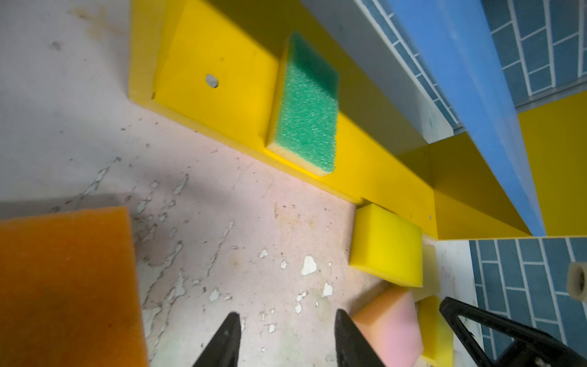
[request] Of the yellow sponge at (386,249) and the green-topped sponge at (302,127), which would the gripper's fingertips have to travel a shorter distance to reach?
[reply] the green-topped sponge
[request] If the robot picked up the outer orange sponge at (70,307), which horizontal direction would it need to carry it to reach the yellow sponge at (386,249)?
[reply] right
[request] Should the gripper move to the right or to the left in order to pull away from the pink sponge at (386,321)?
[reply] left
